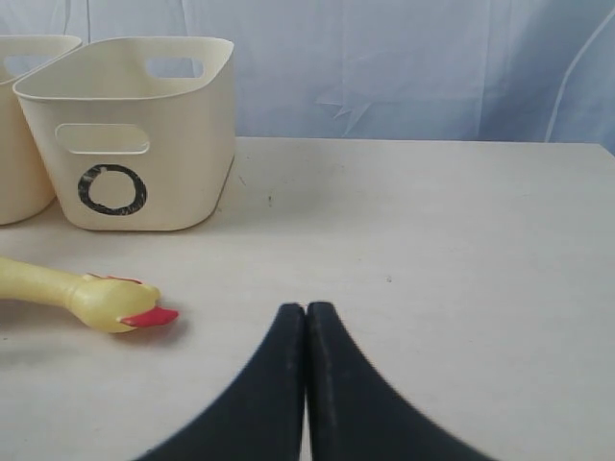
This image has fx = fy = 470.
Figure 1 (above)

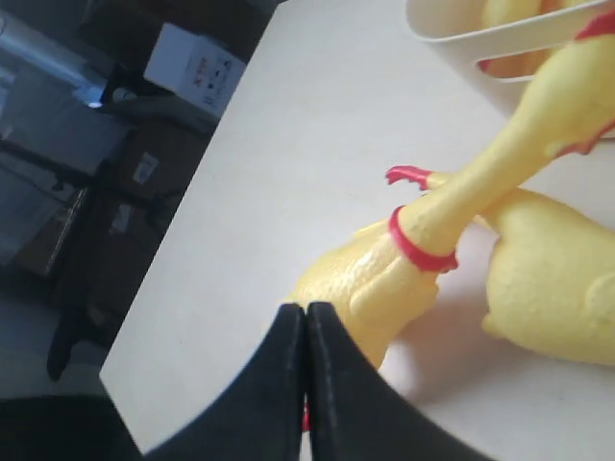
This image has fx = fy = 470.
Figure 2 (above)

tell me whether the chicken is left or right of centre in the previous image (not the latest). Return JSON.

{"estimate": "left"}

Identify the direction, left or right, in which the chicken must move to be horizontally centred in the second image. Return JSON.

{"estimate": "left"}

